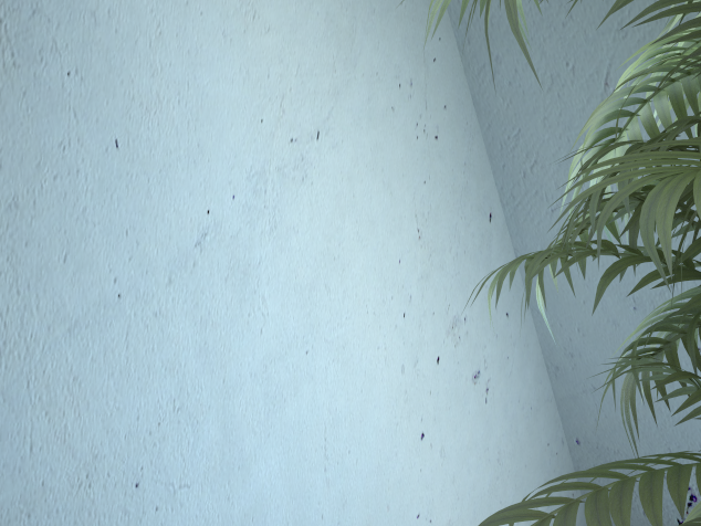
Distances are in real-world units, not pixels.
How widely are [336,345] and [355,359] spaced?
0.07 m

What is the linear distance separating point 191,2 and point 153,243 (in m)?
0.38

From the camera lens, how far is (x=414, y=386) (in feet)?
6.87

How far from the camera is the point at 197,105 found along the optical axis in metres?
1.54

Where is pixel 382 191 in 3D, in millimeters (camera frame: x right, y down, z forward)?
(63, -142, 1951)

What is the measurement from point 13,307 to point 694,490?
188 cm

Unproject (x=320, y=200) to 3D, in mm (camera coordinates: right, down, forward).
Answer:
(-56, -115, 1801)

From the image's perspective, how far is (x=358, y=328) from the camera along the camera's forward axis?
192cm

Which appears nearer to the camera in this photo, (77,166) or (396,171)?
(77,166)

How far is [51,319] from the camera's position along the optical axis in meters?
1.36

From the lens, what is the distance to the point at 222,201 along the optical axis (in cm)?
161

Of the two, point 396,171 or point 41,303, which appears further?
point 396,171

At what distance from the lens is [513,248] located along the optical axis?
7.85 feet

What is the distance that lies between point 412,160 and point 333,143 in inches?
10.4

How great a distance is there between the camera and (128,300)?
1.47 metres

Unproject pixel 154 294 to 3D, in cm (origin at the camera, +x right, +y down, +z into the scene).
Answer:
(-30, 5, 150)

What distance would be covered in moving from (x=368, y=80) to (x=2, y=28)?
798 mm

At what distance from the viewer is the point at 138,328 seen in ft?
4.87

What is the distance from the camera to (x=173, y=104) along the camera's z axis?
1.50m

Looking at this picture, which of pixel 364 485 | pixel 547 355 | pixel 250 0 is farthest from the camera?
pixel 547 355

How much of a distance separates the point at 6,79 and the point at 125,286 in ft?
1.16

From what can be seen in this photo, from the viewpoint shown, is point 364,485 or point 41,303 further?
point 364,485

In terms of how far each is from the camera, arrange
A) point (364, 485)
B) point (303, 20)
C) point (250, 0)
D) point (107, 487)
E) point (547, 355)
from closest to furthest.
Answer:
point (107, 487), point (250, 0), point (303, 20), point (364, 485), point (547, 355)
